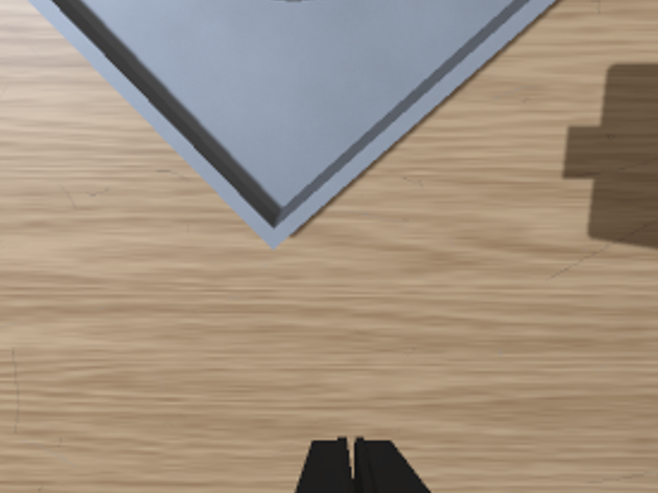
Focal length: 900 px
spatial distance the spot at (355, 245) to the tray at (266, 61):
9.5 cm
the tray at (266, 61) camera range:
39.9 cm
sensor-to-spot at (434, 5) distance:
39.5 cm
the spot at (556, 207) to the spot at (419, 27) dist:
10.5 cm
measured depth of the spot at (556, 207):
42.8 cm
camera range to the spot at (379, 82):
40.4 cm
